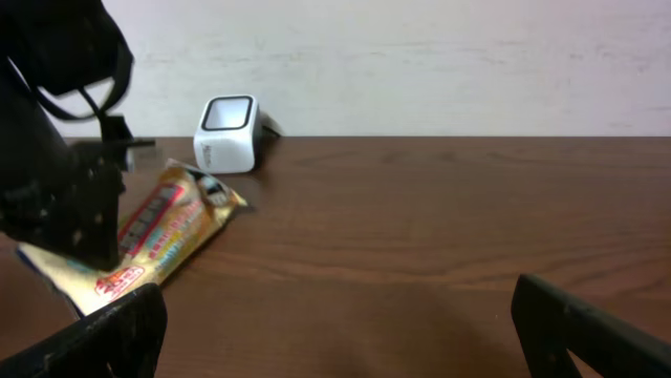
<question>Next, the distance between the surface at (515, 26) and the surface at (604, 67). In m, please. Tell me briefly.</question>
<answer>It's about 0.154 m.</answer>
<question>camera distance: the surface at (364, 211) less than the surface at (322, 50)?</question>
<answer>Yep</answer>
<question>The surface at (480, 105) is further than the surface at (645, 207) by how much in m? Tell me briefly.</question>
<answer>The gap is 0.173 m.</answer>
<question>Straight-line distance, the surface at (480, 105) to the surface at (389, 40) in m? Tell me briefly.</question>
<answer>roughly 0.185 m</answer>
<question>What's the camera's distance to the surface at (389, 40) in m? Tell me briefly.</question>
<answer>Estimated at 0.524 m.</answer>
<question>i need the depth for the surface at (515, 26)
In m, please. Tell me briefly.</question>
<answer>Close to 0.495 m.</answer>
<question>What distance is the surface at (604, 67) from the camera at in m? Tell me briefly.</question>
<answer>About 0.510 m from the camera.</answer>
